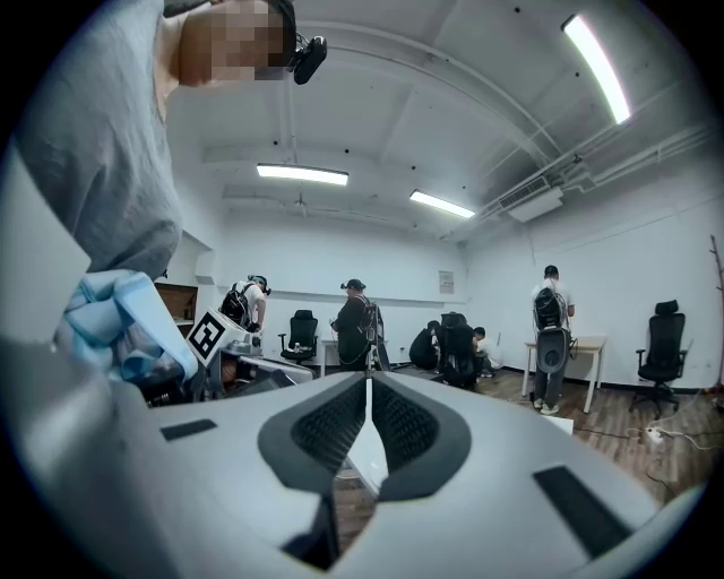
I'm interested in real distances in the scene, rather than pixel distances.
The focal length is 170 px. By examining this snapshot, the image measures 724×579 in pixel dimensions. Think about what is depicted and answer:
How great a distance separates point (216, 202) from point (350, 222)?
2627mm

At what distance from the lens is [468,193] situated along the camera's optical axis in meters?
2.67

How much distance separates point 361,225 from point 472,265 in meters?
2.85

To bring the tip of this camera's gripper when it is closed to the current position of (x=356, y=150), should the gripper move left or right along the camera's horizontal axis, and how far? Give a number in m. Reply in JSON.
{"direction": "left", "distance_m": 0.134}

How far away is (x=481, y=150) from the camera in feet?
5.79

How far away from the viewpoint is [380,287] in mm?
3414

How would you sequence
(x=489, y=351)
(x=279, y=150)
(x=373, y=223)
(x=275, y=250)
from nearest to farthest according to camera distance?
(x=279, y=150), (x=489, y=351), (x=275, y=250), (x=373, y=223)

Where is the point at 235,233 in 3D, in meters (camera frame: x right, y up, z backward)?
(-2.593, 1.086, -2.826)

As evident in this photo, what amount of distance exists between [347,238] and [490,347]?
3.35 metres

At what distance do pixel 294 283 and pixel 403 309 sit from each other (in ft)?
7.26

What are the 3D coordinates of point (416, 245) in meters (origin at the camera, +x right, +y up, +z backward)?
(1.133, 0.960, -3.736)

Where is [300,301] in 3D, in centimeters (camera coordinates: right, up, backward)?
(-123.0, -24.3, -304.5)

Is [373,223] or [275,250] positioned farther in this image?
[373,223]

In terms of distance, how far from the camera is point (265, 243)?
2.96 m

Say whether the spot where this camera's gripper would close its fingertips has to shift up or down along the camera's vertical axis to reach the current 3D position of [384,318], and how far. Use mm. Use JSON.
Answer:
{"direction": "down", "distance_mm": 550}

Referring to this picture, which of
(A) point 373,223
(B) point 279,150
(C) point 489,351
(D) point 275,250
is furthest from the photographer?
(A) point 373,223

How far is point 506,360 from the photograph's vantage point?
269.6 cm

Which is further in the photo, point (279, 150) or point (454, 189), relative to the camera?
point (454, 189)

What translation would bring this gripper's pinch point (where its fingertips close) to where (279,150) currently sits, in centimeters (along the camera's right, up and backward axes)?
(-126.3, 206.6, -184.3)

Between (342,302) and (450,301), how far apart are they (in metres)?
2.52

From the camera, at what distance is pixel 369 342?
5.116 ft

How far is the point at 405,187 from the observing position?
2.71m

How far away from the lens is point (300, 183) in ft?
8.23

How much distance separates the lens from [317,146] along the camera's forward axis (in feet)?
6.40

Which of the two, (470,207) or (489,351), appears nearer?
(489,351)

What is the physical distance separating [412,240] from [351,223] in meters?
1.41

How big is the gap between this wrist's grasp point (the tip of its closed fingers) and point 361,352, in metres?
1.56
